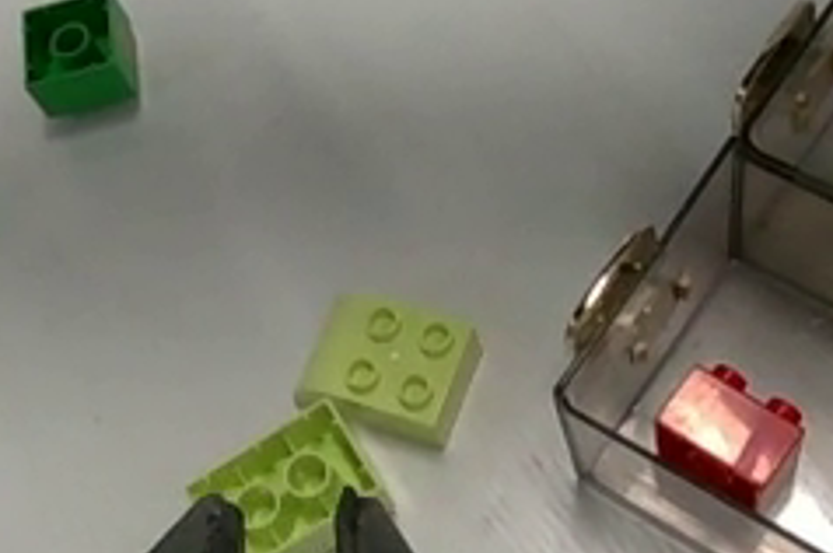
Ignore everything else; how wide is the square green brick located at (397, 365)? I need it in inches. -> 1.7 in
What's the depth of the square green brick located at (397, 365) in this frame? I need it in inches. -> 14.9 in
